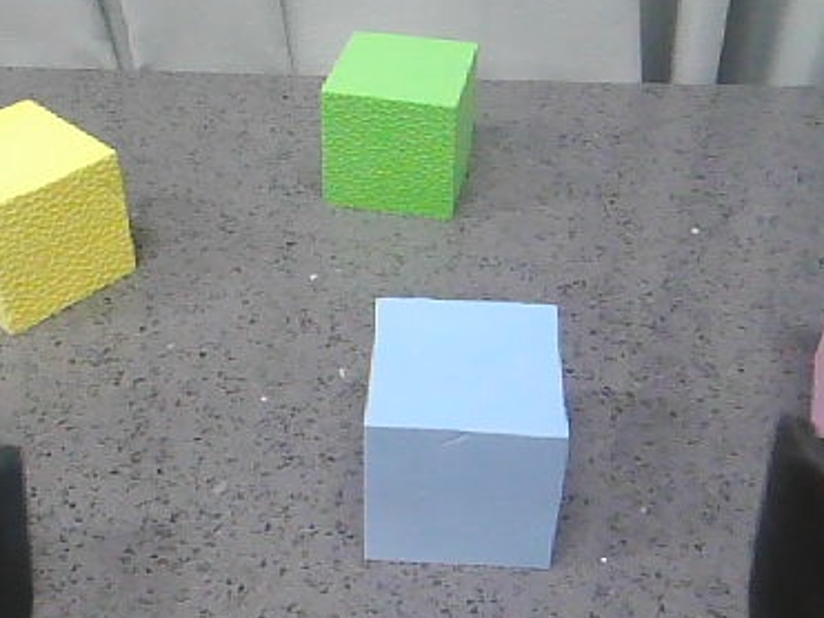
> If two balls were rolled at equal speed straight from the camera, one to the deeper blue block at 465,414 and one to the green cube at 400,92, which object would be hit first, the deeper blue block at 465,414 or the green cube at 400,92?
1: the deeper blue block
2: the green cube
1
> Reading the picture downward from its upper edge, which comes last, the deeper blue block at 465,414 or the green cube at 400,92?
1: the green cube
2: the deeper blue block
2
